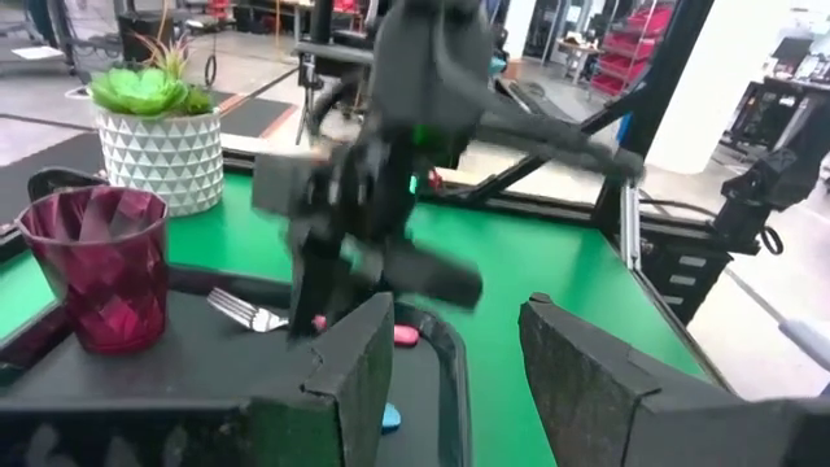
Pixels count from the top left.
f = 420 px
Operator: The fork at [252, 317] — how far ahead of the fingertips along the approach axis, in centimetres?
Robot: around 26.6 cm
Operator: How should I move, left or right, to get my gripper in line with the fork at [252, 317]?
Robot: left
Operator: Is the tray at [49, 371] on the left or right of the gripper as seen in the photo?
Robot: left
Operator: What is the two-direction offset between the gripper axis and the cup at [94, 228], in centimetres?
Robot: left 30.1 cm and down 6.4 cm
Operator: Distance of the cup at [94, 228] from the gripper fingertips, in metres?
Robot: around 0.399 m
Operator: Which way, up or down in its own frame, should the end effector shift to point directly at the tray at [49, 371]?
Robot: down
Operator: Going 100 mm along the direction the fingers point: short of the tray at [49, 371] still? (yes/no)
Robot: yes
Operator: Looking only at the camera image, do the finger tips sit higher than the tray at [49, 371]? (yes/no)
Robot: yes
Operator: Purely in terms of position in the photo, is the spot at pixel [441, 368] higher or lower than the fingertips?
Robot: lower
